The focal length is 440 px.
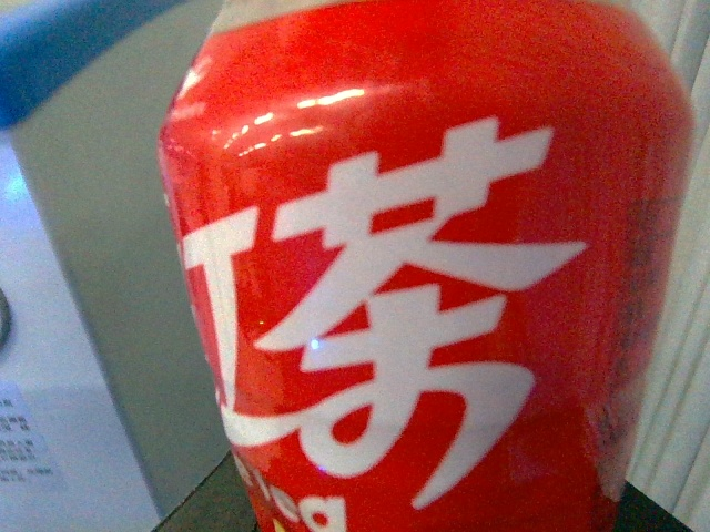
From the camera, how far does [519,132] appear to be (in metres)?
0.06

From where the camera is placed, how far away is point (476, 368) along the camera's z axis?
6.4cm

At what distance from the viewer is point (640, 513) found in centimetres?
6.8

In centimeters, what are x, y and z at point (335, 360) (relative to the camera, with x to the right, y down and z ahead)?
(-0.3, 1.3, 6.6)

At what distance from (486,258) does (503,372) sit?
1.7 centimetres

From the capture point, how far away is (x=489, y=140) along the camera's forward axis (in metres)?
0.06

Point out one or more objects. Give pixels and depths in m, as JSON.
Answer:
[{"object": "can", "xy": [422, 278], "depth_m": 0.063}]

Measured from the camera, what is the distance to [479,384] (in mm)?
65

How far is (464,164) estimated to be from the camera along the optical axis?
6.1cm

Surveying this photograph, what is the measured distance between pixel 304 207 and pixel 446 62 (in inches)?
1.11

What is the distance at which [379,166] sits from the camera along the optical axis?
61 mm

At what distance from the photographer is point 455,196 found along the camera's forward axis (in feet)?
0.20

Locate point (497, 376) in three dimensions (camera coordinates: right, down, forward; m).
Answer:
(0.021, 0.015, 0.065)
